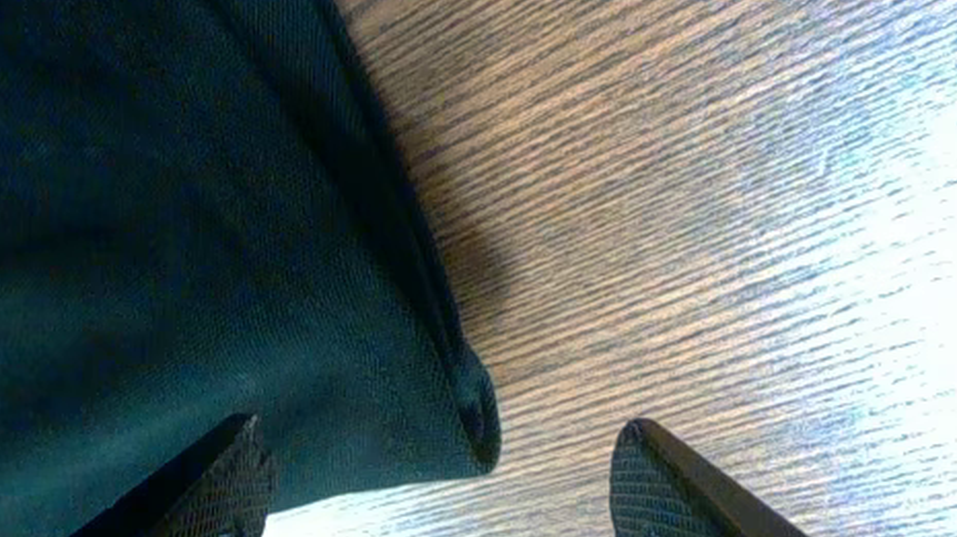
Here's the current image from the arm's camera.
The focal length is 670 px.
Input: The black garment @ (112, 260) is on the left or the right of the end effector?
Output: left
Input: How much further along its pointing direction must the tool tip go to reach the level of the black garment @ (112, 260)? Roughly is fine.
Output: 2 in
